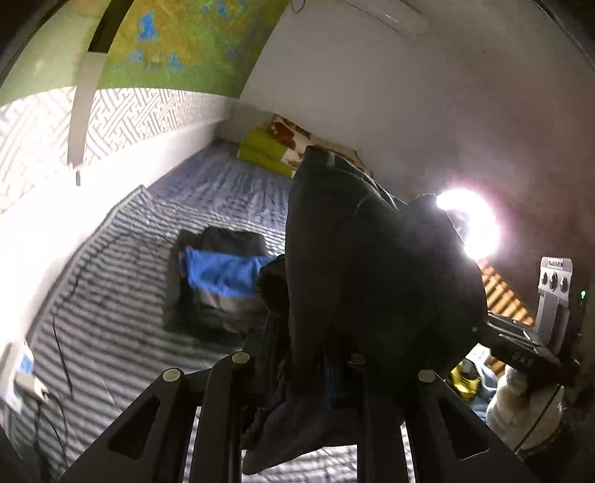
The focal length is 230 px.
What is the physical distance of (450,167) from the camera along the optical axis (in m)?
1.66

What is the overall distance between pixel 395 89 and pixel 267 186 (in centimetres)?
129.4

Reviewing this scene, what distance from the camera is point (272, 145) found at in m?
1.25

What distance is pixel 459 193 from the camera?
0.70 metres

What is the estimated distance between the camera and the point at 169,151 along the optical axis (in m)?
0.76

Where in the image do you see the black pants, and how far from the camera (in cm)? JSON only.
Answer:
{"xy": [372, 260], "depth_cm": 9.1}

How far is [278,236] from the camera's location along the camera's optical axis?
2.555 ft

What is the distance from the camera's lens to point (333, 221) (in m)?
0.09

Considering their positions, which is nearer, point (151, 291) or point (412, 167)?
point (151, 291)

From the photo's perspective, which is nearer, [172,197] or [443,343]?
[443,343]

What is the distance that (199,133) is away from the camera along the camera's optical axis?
3.356 feet

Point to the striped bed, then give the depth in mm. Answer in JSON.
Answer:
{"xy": [112, 316], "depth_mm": 318}

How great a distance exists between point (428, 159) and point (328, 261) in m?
2.07

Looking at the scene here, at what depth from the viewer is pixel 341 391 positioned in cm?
6.2

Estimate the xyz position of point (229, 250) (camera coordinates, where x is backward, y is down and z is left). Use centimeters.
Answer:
(-49.4, -0.6, 15.3)

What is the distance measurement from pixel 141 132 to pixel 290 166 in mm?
997

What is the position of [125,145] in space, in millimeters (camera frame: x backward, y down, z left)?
(-372, -248, 395)

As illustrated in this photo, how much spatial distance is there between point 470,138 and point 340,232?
231.4 centimetres

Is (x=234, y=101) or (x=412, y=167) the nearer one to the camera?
(x=234, y=101)
